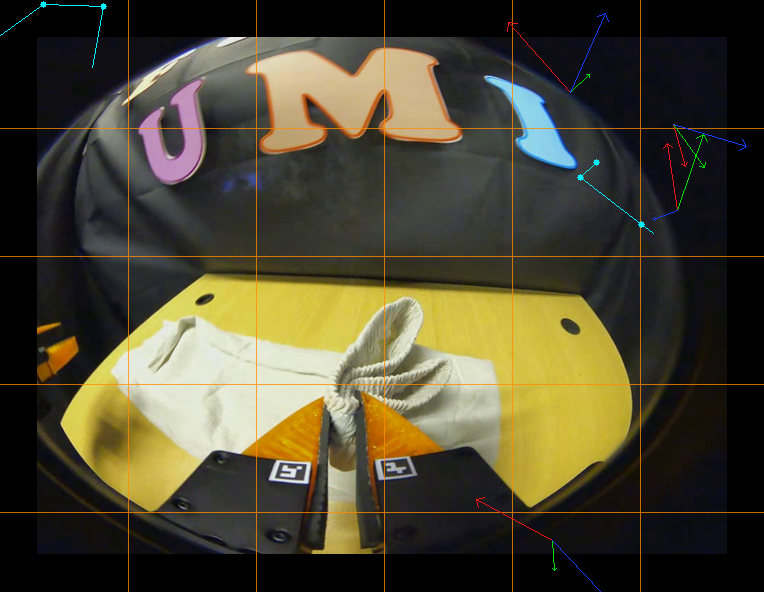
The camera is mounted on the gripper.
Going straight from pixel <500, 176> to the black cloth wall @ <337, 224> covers 361 millimeters.
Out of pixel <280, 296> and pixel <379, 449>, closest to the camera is pixel <379, 449>.
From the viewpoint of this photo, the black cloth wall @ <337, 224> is 444 millimeters away.
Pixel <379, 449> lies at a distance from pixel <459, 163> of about 471 millimeters.
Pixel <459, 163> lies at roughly 352 millimeters from the camera.
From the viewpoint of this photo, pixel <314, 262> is 515 millimeters away.
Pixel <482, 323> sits 405 millimeters from the camera.
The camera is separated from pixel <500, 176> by 362 millimeters.
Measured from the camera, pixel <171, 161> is 275 millimeters away.
